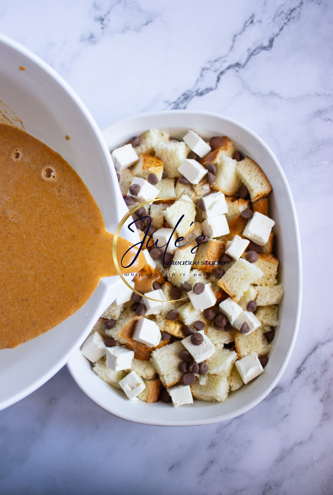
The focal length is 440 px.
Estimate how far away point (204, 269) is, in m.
0.370
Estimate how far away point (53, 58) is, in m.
0.398
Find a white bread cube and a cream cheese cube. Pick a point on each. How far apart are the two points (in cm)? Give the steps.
White bread cube: at (253, 178), depth ≈ 36.9 cm
Cream cheese cube: at (259, 228), depth ≈ 35.9 cm
Gap in the image plane ≈ 4.2 cm
Depth gap = 36.9 − 35.9 = 1.0 cm
Distance = √(gap in the image plane² + depth gap²) = √(4.2² + 1.0²) = 4.3 cm
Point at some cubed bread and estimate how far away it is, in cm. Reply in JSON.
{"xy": [239, 278], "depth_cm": 35.5}
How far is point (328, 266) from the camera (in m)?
0.400
